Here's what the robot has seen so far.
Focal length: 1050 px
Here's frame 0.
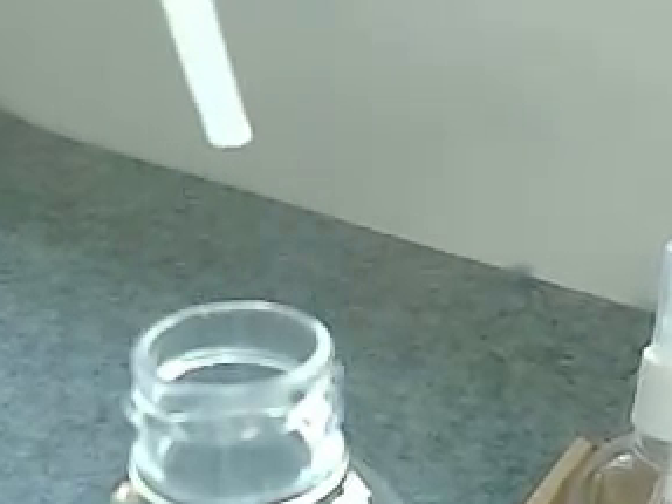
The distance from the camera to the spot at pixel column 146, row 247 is 0.557m.
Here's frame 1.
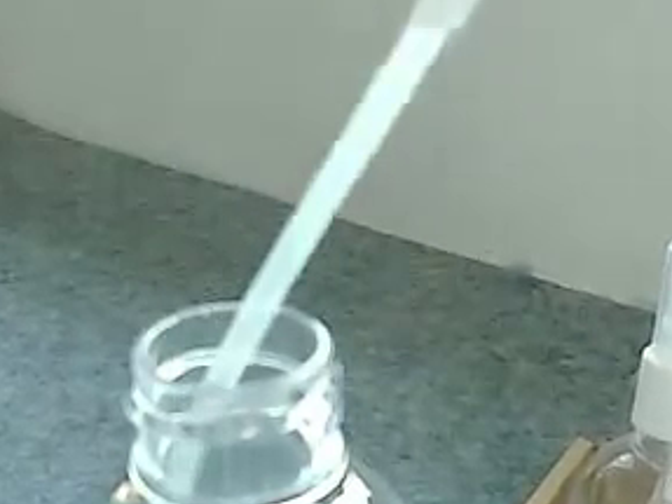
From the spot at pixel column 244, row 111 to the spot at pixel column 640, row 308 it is 0.246m.
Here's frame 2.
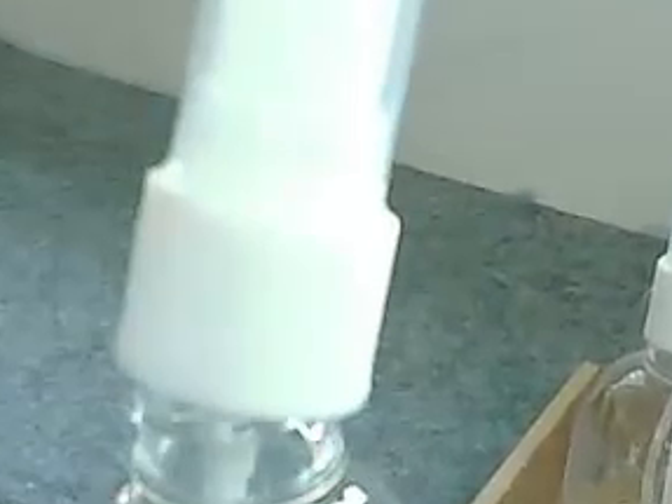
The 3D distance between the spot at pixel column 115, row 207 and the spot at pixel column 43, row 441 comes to 0.177m.
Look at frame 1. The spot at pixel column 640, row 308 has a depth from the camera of 0.505m.
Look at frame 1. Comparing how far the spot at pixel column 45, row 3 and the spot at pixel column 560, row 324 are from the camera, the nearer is the spot at pixel column 560, row 324.
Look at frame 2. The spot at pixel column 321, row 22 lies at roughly 0.087m from the camera.
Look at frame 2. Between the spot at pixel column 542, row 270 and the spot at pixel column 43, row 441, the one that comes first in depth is the spot at pixel column 43, row 441.
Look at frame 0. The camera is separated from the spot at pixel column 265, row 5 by 0.574m.
